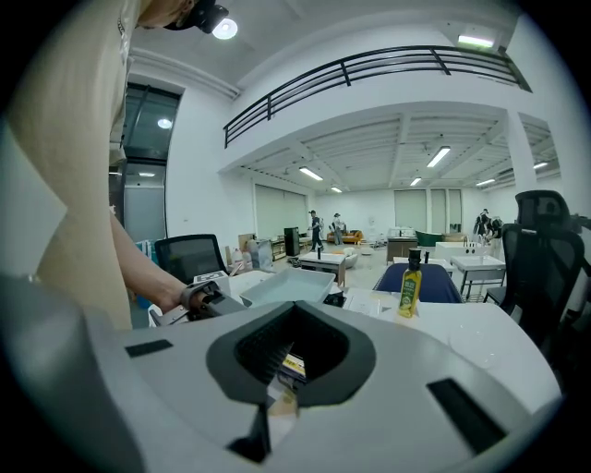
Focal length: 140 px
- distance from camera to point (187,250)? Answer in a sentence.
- Along the camera's viewing axis, point (187,250) is 0.89 meters out.
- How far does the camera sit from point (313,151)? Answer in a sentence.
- In this image, the depth of point (313,151) is roughly 2.89 meters.
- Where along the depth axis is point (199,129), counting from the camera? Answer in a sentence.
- The range from the camera to point (199,129) is 2.56 meters.
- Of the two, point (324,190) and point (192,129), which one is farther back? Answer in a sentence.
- Between point (324,190) and point (192,129), the object deeper in the scene is point (324,190).
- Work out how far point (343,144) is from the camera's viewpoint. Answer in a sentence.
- Seen from the camera, point (343,144) lies at a depth of 2.56 meters.
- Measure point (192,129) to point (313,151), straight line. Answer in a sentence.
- The vector from point (192,129) to point (313,151) has a length of 2.97 meters.
